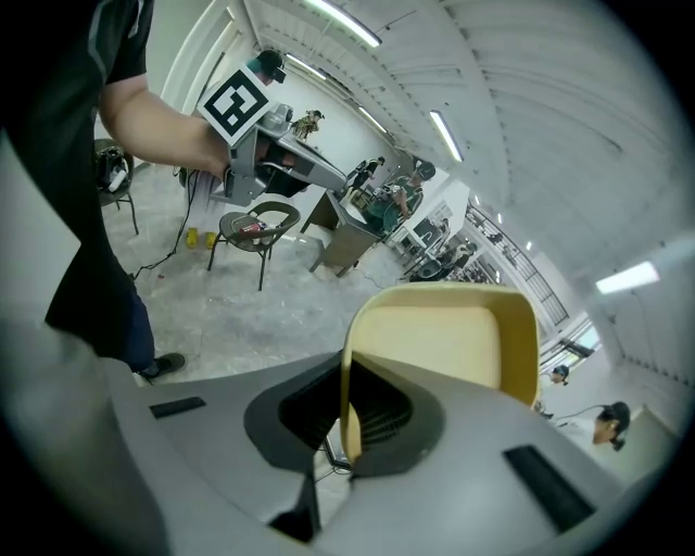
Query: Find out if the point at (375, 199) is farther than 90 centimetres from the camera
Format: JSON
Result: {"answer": true}
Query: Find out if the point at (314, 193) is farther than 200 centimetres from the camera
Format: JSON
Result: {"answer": true}
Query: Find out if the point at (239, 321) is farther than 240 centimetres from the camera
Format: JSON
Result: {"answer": false}
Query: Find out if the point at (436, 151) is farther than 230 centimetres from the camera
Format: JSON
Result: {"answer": true}
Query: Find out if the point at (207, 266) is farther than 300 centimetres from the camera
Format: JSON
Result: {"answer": false}
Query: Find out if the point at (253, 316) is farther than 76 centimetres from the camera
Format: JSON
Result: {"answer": true}
